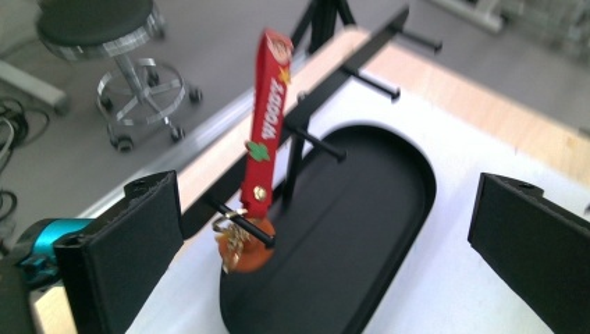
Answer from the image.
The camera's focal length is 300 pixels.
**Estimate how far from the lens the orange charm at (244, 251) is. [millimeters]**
Approx. 205 mm.

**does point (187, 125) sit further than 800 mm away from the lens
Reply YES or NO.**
YES.

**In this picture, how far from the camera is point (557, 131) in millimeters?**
Approx. 468 mm.

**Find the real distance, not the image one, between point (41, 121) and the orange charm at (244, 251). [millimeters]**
Approx. 1398 mm.

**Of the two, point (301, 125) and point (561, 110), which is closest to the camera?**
Point (301, 125).

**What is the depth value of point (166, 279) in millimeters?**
Approx. 307 mm.

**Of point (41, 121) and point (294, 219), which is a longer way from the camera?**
Point (41, 121).

